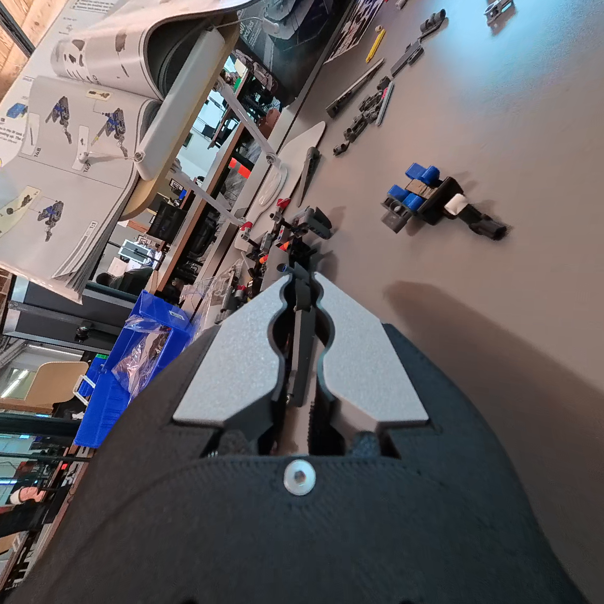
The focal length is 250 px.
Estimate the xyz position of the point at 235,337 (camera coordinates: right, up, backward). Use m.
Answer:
(-0.023, -0.012, -0.089)

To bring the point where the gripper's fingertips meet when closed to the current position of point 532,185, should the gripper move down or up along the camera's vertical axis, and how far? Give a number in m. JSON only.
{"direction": "up", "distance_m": 0.041}

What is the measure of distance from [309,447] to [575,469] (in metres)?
0.12

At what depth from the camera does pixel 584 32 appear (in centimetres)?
13.3

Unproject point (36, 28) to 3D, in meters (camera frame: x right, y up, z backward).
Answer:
(-3.790, 3.897, -3.615)

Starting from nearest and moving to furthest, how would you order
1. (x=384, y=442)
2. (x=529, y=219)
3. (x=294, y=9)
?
(x=384, y=442) < (x=529, y=219) < (x=294, y=9)

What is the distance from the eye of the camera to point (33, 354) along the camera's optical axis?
4970 millimetres

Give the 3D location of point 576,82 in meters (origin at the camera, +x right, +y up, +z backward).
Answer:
(0.137, 0.109, -0.126)

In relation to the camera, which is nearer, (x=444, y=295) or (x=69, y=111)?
(x=444, y=295)

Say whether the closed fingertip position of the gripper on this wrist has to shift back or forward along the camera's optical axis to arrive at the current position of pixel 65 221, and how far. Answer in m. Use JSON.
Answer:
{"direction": "forward", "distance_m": 0.151}

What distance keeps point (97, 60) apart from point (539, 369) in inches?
19.62

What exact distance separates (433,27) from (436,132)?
0.489 feet

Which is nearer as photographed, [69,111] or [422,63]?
[422,63]

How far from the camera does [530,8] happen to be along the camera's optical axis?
167 mm

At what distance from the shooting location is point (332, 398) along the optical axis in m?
0.07

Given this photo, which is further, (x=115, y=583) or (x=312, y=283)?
(x=312, y=283)

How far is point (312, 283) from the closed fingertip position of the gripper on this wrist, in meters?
0.03

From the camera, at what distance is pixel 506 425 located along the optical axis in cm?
9.7

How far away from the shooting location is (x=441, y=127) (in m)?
0.19

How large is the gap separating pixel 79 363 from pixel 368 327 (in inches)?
86.45

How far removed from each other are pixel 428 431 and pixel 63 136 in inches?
19.32

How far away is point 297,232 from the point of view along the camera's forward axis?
0.25 m

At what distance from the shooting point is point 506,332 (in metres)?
0.11

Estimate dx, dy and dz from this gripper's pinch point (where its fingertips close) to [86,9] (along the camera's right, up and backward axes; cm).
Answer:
(-32.7, 42.9, -23.3)

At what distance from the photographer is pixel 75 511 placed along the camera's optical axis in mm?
48

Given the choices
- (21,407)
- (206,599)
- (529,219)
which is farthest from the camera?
(21,407)

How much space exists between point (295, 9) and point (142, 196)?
0.56 metres
